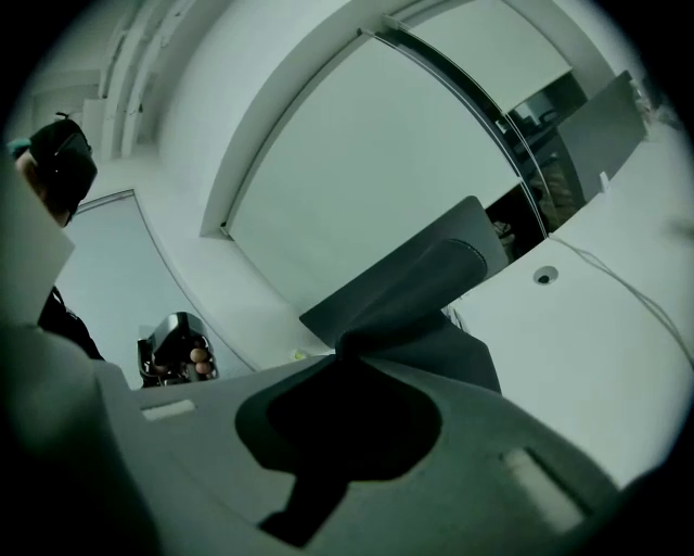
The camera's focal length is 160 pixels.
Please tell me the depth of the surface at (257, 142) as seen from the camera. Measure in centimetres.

58.5 centimetres

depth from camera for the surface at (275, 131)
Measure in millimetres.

556 millimetres

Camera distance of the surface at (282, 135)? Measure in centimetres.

54.8 centimetres

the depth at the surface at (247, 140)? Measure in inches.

21.7 inches

